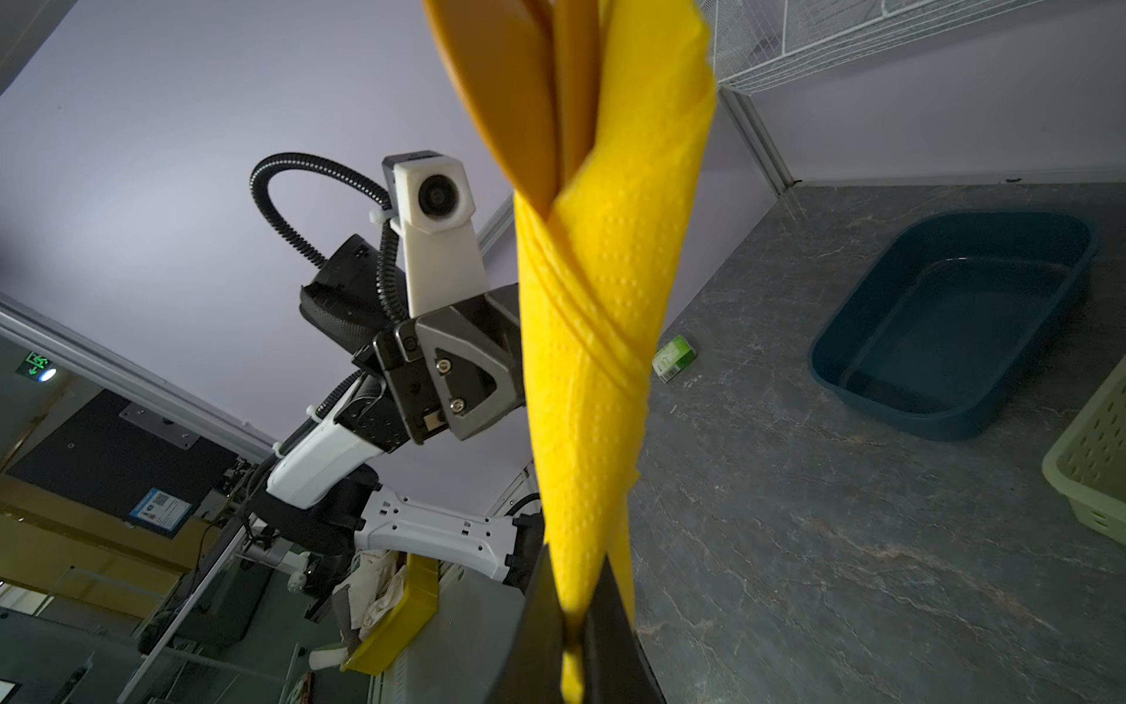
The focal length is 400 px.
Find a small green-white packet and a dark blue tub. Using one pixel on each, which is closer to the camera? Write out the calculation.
Small green-white packet: pixel (673, 358), depth ≈ 71.5 cm
Dark blue tub: pixel (950, 414), depth ≈ 34.3 cm
Depths: 34.3 < 71.5
Closer: dark blue tub
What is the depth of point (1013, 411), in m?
0.367
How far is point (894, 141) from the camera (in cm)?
60.2
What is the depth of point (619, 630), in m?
0.066
